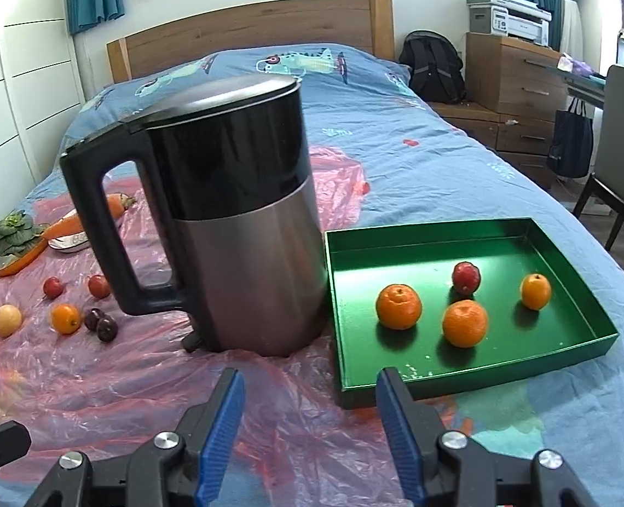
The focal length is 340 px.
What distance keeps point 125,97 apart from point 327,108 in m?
0.864

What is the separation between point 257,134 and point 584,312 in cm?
38.5

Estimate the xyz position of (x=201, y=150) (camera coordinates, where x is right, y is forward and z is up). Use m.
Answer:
(-0.069, 0.197, 0.066)

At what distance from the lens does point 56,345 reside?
328mm

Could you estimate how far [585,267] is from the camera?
0.347 metres

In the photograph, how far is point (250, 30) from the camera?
146.4 cm

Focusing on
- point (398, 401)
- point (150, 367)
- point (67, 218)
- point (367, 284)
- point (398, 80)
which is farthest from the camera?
point (398, 80)

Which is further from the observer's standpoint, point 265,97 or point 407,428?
point 265,97

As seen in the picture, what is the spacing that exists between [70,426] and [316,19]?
1.861 metres

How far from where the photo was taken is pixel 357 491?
18.9cm

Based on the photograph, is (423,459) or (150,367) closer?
(423,459)

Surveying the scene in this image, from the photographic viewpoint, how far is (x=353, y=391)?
0.789 ft

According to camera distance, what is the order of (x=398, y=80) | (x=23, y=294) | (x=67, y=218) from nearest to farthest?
(x=23, y=294) < (x=67, y=218) < (x=398, y=80)

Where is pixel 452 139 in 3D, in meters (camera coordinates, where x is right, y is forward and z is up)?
(0.375, 0.815, 0.312)

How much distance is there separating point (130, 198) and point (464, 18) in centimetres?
195.9

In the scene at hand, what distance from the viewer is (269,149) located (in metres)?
0.214

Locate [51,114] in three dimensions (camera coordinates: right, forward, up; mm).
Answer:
(-1364, 1279, 787)

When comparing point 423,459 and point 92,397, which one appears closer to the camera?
point 423,459

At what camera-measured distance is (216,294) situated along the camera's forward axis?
0.887ft

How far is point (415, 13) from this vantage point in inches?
57.12

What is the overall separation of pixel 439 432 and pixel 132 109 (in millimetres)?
1438

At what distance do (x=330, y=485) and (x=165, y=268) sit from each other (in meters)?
0.334

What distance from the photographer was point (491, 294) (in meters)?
0.342
